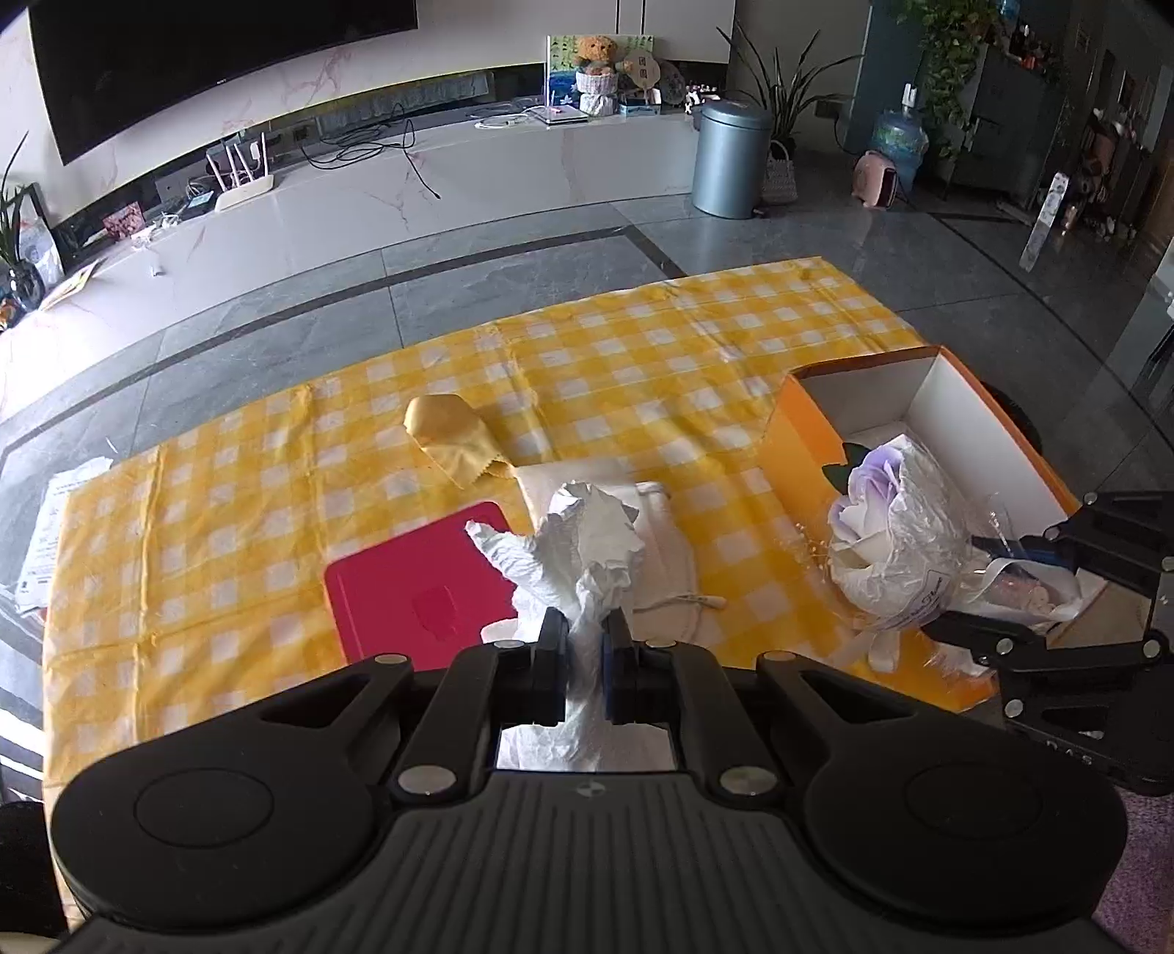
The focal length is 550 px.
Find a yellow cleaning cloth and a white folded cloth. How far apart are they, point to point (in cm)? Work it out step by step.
Yellow cleaning cloth: pixel (456, 437), depth ≈ 48.6 cm
White folded cloth: pixel (661, 544), depth ≈ 42.5 cm
Offset in the image plane ≈ 19.9 cm
Depth offset = 48.6 - 42.5 = 6.1 cm
Straight-line distance = √(offset in the image plane² + depth offset²) = √(19.9² + 6.1²) = 20.8 cm
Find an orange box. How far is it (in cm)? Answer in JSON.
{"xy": [800, 434], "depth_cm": 41.5}
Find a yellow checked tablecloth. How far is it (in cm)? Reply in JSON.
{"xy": [661, 353], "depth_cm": 58.2}
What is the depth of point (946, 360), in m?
0.450
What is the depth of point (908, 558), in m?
0.188
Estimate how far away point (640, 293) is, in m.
0.653
